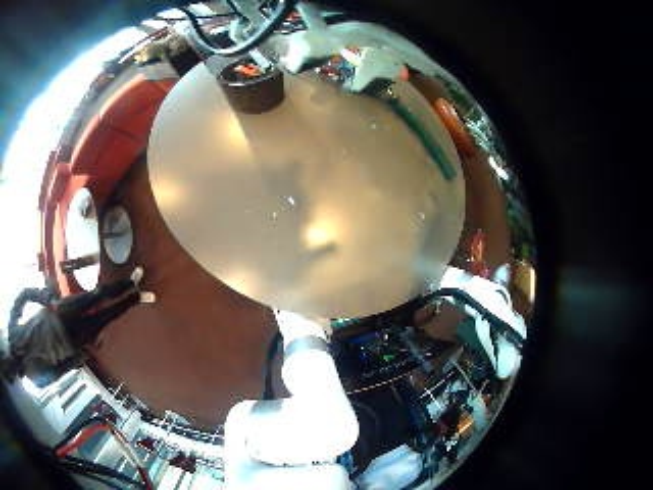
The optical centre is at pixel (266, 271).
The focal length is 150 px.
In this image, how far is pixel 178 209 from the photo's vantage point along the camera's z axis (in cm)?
29.1

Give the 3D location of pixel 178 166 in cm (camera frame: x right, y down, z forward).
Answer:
(-19.1, -23.4, 26.5)

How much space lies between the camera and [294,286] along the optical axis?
0.304 metres

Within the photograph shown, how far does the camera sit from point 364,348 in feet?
1.232

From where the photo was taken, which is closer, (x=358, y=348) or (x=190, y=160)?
(x=190, y=160)

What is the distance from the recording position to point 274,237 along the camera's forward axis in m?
0.285

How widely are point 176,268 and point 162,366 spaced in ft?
3.648

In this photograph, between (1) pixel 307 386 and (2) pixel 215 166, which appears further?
(2) pixel 215 166

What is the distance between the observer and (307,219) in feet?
0.882

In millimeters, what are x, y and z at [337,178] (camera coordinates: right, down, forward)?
(135, -175, 241)

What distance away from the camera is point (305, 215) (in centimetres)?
26.7

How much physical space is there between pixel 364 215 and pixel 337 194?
6.5cm

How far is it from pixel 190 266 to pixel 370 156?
1.432m

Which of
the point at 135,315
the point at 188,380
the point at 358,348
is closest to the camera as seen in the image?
the point at 358,348

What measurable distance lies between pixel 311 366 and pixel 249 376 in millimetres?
1371

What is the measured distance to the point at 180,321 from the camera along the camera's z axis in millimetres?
1437

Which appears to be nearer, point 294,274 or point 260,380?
point 294,274

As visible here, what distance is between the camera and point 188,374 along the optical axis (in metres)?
1.249

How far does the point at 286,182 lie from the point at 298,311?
0.849 feet

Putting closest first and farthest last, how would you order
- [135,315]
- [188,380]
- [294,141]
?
[294,141], [188,380], [135,315]

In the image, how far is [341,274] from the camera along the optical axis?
285 mm

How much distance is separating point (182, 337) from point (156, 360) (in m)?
0.486

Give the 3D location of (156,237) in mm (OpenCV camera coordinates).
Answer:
(-1098, -345, 1313)
